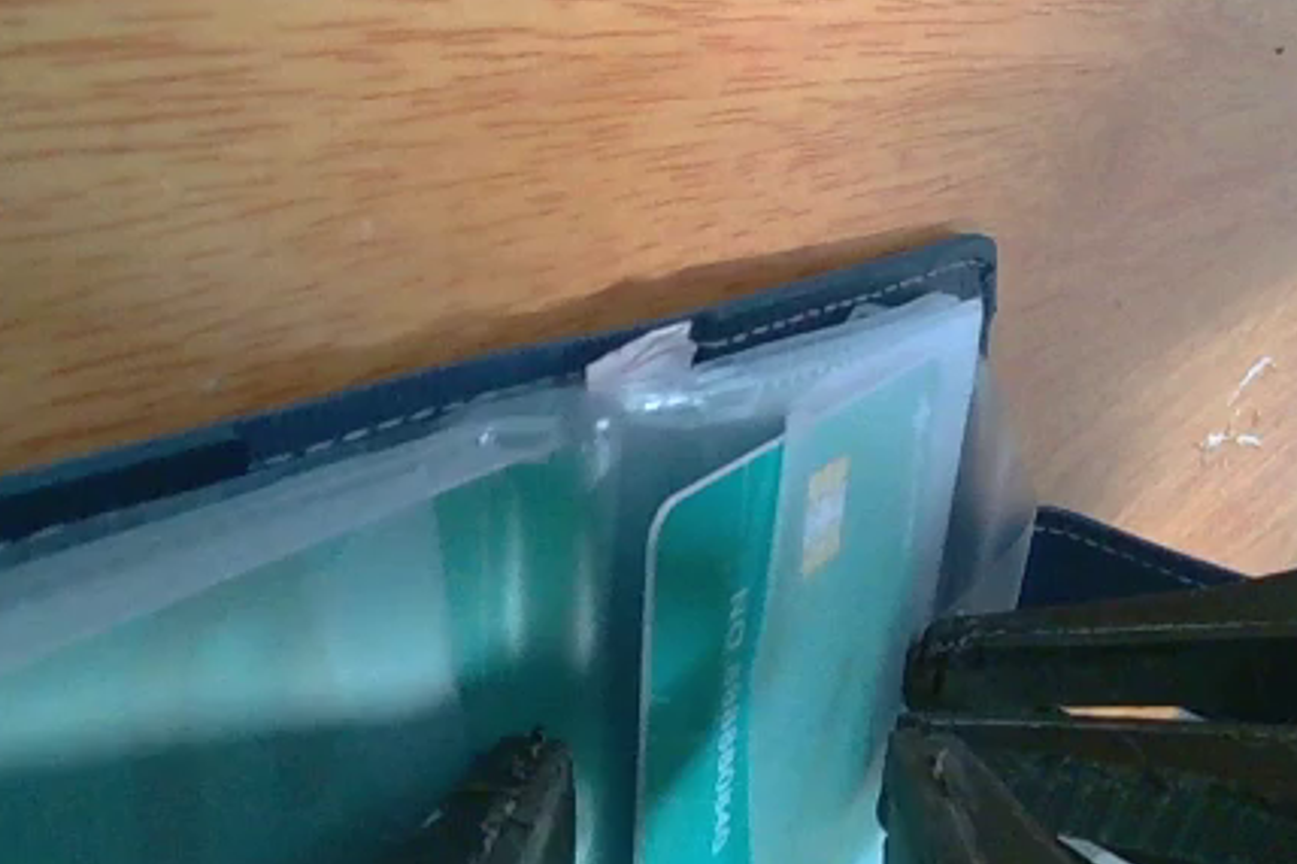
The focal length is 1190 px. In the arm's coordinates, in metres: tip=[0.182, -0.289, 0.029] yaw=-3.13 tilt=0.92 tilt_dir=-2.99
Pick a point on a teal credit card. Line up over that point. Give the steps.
Teal credit card: pixel (795, 565)
Spot straight below the gripper: (655, 763)
Gap right in the image: about 0.020 m
Gap up in the image: about 0.011 m
Image right, in the arm's axes = (cos(yaw), sin(yaw)) = (cos(-3.13), sin(-3.13)) = (-1.000, -0.012)
Image up, in the arm's axes = (-sin(yaw), cos(yaw)) = (0.012, -1.000)
Move = gap right * image right + gap up * image up = 0.020 * (-1.000, -0.012) + 0.011 * (0.012, -1.000) = (-0.020, -0.011) m
Target = tip + move = (0.182, -0.289) + (-0.020, -0.011) = (0.162, -0.300) m
Distance to move = sqrt((-0.020)^2 + (-0.011)^2) = 0.023 m
Lined up before moving (within 0.02 m)? 0.023 >= 0.02, so no
